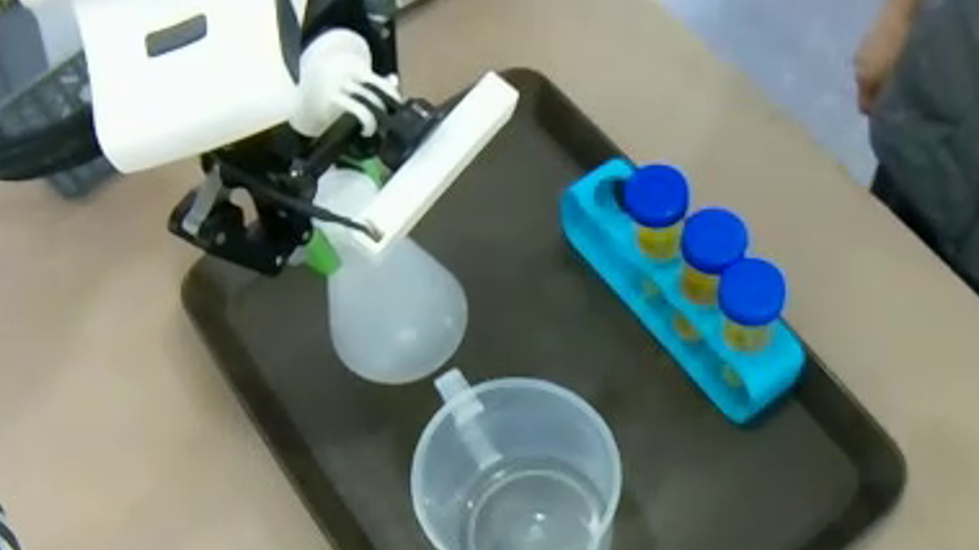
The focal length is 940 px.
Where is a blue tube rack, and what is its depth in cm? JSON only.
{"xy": [740, 383], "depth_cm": 52.2}
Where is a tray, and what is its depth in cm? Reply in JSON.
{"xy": [734, 512], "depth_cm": 53.0}
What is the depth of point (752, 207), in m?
0.613
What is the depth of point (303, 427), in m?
0.552
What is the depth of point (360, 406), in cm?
55.6
